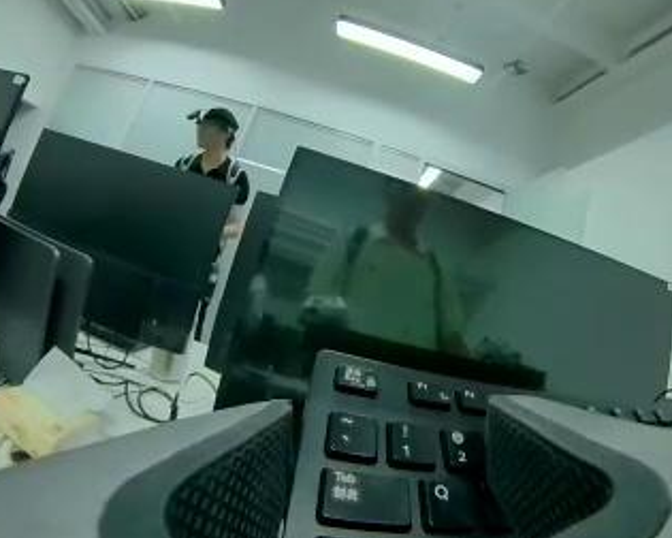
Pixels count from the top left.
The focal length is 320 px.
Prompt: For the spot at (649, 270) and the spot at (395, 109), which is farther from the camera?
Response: the spot at (395, 109)

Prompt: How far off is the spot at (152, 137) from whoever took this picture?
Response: 282 centimetres

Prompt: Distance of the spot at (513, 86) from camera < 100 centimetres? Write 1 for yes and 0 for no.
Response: 0

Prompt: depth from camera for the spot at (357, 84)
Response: 279 centimetres

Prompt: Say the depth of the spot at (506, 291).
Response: 33 centimetres

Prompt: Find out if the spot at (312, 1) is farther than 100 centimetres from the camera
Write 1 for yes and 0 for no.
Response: 1

